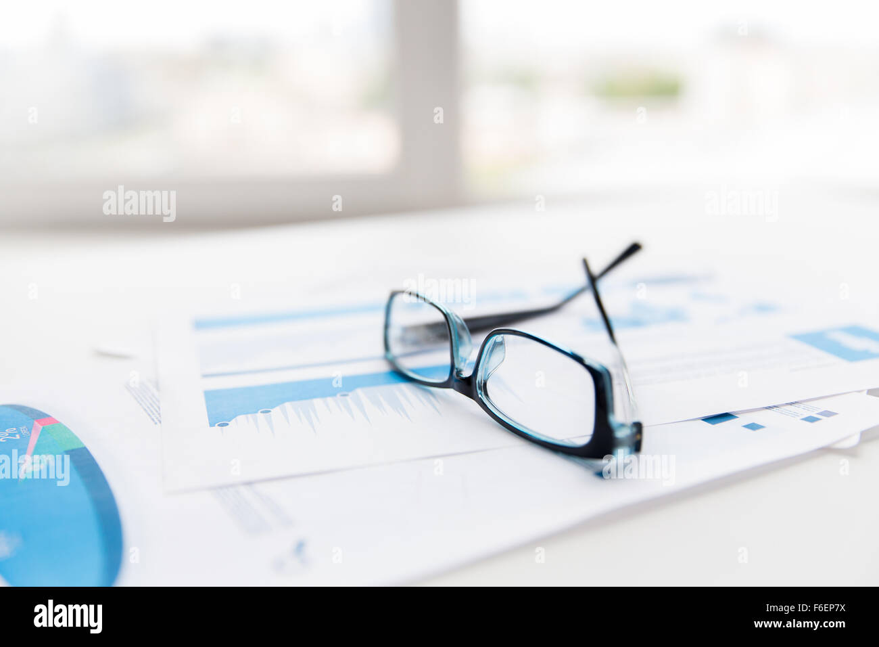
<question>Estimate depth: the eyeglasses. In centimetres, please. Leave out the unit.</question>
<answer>44.2</answer>
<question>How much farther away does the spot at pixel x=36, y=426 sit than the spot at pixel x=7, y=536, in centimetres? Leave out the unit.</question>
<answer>7.1</answer>
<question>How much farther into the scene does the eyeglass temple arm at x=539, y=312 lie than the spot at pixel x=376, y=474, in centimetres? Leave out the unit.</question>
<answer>18.2</answer>
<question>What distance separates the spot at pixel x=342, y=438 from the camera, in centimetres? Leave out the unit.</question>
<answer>39.5</answer>
